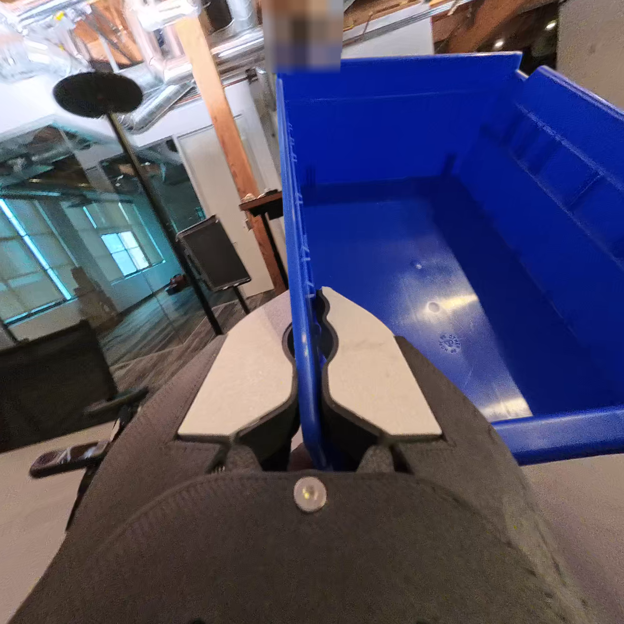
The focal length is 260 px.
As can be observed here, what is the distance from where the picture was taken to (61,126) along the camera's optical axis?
248.4 centimetres

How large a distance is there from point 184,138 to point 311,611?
178.12 inches

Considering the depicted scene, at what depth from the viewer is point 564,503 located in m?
0.258

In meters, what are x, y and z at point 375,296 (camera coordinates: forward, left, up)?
(0.212, -0.051, 0.013)

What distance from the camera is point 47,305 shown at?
4.754 m

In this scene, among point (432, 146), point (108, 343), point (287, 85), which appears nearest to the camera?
point (287, 85)

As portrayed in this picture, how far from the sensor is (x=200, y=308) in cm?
467.4

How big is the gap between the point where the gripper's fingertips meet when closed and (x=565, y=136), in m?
0.218

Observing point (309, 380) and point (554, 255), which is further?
point (554, 255)

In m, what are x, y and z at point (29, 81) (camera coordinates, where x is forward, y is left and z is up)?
(2.150, 2.324, 1.897)

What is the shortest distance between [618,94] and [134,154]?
26.057 ft

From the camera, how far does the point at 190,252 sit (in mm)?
1240

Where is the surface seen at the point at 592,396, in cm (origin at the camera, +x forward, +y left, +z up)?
(16.7, -17.9, -5.4)

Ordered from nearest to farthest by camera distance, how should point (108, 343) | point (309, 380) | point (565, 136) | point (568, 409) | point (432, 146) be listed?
point (309, 380) < point (568, 409) < point (565, 136) < point (432, 146) < point (108, 343)

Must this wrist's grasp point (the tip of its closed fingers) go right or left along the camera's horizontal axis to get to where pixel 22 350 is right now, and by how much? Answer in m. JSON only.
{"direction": "left", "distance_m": 0.926}

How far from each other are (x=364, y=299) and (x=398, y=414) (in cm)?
14.9

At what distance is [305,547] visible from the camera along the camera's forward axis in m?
0.043

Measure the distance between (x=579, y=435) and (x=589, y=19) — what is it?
873.4 centimetres

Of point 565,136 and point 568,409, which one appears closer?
point 568,409

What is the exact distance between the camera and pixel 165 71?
2.356 meters

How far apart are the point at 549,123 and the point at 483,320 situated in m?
0.157

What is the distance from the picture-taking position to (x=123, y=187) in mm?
4725

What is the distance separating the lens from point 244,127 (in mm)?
3483

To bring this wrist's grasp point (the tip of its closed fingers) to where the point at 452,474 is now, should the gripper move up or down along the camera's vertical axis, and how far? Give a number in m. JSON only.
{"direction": "down", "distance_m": 0.045}

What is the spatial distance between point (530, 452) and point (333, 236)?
0.204m

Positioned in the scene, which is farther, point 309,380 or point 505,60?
point 505,60

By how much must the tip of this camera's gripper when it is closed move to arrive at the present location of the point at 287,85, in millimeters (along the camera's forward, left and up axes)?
(77, 20, 180)
